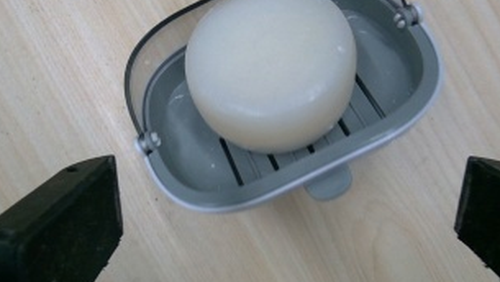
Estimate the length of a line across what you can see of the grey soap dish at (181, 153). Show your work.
Actual size: about 15.4 cm
Edges: (127, 102), (438, 57)
Apparent size = sqrt((438 - 127)^2 + (102 - 57)^2) = 314 px
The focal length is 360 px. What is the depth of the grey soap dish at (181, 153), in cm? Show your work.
Distance from the camera = focal length * actual size / apparent size = 360 * 15.4 / 314 = 17.7 cm
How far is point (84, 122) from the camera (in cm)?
19.7
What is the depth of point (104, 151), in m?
0.197
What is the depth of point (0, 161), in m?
0.198
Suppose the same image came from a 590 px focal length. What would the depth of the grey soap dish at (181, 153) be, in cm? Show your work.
Distance from the camera = focal length * actual size / apparent size = 590 * 15.4 / 314 = 28.9 cm
